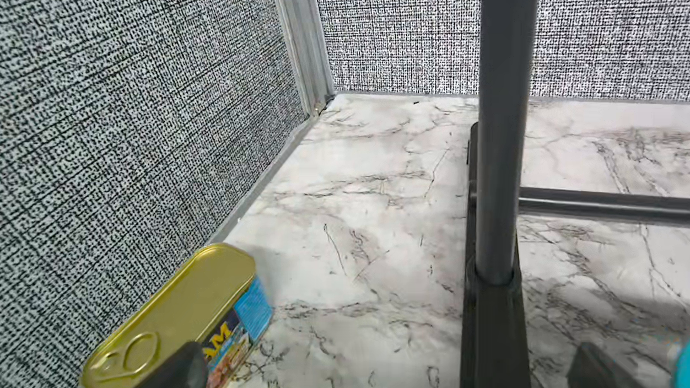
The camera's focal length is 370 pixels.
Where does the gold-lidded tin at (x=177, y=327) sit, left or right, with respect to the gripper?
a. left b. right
a
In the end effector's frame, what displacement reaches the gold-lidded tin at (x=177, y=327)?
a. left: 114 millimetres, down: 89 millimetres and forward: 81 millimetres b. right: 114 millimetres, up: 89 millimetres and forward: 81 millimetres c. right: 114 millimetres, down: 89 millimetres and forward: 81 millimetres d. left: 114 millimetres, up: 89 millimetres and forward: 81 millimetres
a
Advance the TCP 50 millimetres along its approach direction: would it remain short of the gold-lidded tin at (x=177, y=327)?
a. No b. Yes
b
